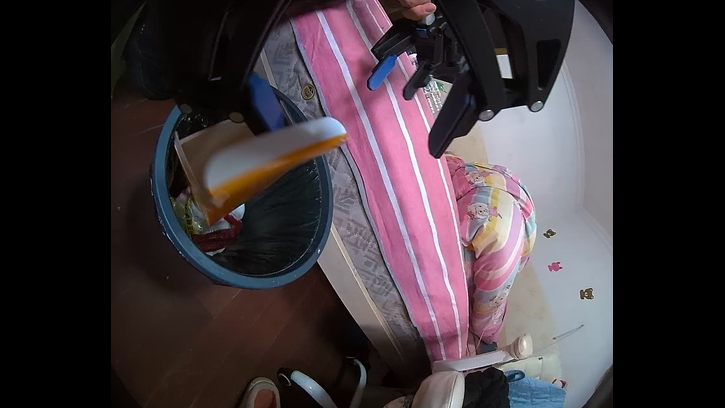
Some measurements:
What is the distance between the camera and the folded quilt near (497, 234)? Around 50.7 cm.
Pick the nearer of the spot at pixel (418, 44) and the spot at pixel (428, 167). The spot at pixel (418, 44) is the nearer one.
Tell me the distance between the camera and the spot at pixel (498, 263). That's 52.3 cm.
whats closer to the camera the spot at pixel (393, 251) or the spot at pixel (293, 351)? The spot at pixel (393, 251), it seems.
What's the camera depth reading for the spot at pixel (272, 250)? About 28.5 cm.
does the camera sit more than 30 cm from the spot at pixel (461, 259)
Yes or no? Yes
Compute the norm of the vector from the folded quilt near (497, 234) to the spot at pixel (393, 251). Just about 37.2 cm.
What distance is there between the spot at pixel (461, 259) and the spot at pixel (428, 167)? Around 24.8 cm.
